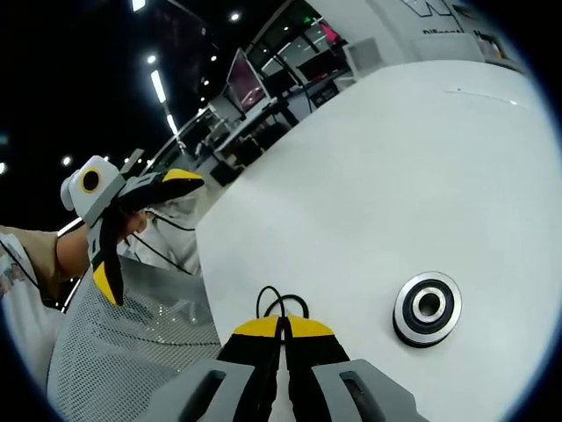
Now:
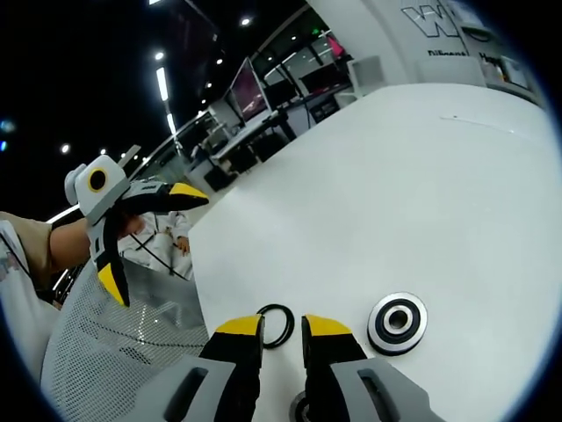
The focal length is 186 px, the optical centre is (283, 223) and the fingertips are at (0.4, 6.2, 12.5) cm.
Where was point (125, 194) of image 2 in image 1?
[120, 192]
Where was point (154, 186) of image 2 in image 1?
[148, 178]
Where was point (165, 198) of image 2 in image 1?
[159, 187]
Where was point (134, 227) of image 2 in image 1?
[135, 225]
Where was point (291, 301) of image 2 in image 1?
[304, 290]
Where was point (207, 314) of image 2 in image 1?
[214, 309]
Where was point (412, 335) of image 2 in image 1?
[445, 322]
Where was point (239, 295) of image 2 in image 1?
[248, 287]
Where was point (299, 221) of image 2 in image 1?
[307, 205]
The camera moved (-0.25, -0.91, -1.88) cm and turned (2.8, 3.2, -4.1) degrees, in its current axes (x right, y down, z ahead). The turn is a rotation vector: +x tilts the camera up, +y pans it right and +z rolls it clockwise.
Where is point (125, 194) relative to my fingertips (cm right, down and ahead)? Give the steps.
Match in image 1: (120, 192)
Lens distortion: too large to triangulate
Estimated depth ≈ 17.3 cm
Right of the camera ≈ -20.4 cm
Down from the camera ≈ -3.7 cm
Offset = (right, down, depth) - fingertips = (-20.4, -3.7, 17.3) - (0.4, 6.2, 12.5) = (-20.8, -9.9, 4.8) cm
Between the fingers? no
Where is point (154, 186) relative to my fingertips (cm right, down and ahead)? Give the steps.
Match in image 1: (148, 178)
Lens distortion: too large to triangulate
Estimated depth ≈ 18.3 cm
Right of the camera ≈ -15.7 cm
Down from the camera ≈ -4.4 cm
Offset = (right, down, depth) - fingertips = (-15.7, -4.4, 18.3) - (0.4, 6.2, 12.5) = (-16.1, -10.6, 5.8) cm
Between the fingers? no
